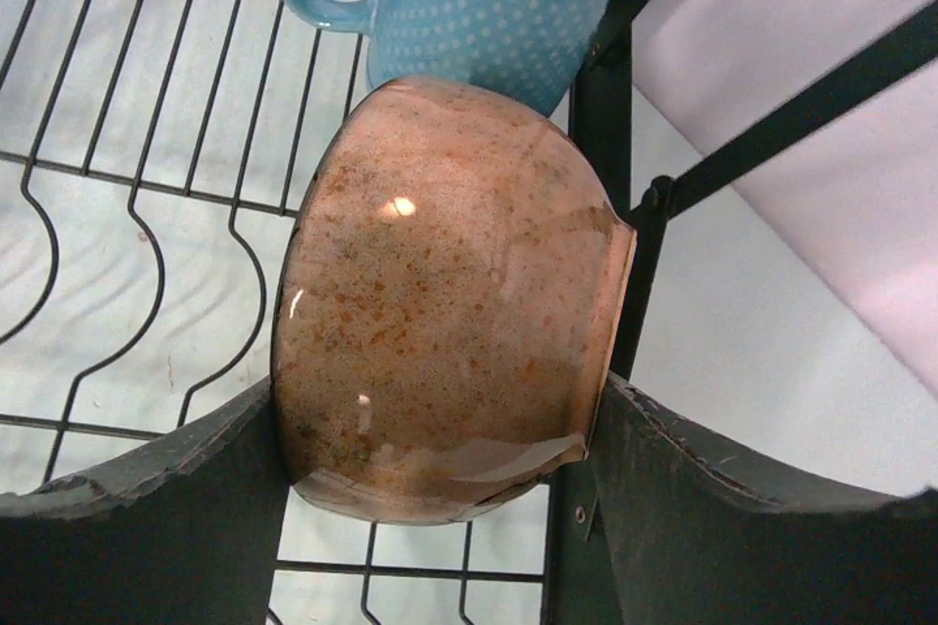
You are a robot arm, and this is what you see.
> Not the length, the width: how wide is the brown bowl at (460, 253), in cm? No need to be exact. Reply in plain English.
To grasp the brown bowl at (460, 253), the gripper must open about 7 cm.
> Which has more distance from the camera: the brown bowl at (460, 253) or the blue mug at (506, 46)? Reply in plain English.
Of the blue mug at (506, 46) and the brown bowl at (460, 253), the more remote from the camera is the blue mug.
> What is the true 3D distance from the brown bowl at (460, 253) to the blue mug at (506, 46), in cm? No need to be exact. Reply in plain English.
distance from the brown bowl at (460, 253) to the blue mug at (506, 46) is roughly 11 cm
